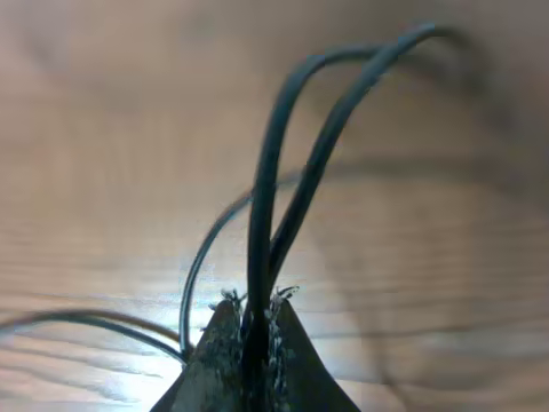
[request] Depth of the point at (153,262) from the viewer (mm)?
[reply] Judging by eye, the point at (153,262) is 237 mm from the camera.
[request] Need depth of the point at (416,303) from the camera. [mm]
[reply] The photo places the point at (416,303) at a depth of 233 mm.
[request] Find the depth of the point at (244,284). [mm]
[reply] From where the picture was taken, the point at (244,284) is about 235 mm away.
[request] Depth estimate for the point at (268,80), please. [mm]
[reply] From the viewpoint of this photo, the point at (268,80) is 229 mm away.
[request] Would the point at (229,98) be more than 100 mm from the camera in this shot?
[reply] Yes
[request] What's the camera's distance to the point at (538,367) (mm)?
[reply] The camera is separated from the point at (538,367) by 233 mm.
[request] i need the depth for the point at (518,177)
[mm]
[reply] The distance from the camera to the point at (518,177) is 228 mm.
